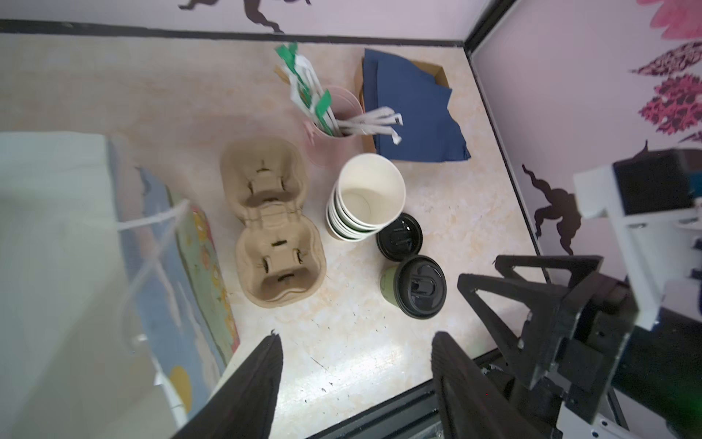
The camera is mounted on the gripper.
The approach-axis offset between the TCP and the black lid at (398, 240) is 35.0 centimeters.
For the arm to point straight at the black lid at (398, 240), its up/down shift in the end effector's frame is 18.2 centimeters down.
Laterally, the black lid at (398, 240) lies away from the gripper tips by 9.0 centimeters right.
